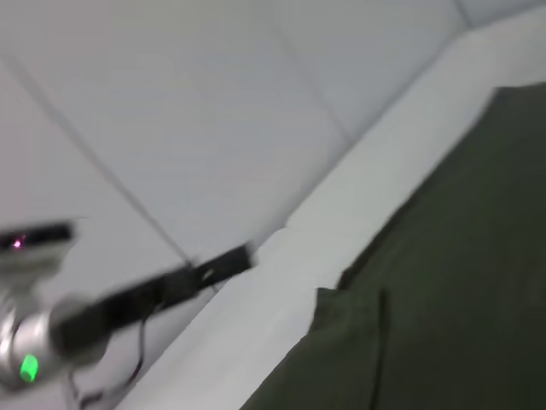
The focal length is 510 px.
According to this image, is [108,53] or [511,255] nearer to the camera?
[511,255]

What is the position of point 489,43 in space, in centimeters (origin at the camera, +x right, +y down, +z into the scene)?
(36.9, -28.6, 91.3)

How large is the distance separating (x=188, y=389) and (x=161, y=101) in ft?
1.476

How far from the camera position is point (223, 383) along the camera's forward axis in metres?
0.667

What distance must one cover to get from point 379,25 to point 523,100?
17.69 inches

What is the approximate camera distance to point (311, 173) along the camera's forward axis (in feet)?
3.295

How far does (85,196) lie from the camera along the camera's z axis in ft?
2.643

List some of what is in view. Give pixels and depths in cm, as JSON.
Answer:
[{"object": "shirt", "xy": [444, 281], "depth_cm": 52.2}]

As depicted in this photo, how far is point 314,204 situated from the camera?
0.901 meters

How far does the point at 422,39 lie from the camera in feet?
3.662

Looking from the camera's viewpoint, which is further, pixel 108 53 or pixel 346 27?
pixel 346 27

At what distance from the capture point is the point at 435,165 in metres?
0.708

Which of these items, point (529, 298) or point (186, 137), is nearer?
point (529, 298)

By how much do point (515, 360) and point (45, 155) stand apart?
2.212ft

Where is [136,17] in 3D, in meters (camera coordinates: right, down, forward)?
(-0.223, -0.296, 0.817)

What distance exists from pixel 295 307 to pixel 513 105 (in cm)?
39.4

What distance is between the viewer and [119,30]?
807mm

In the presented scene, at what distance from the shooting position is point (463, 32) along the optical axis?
41.24 inches
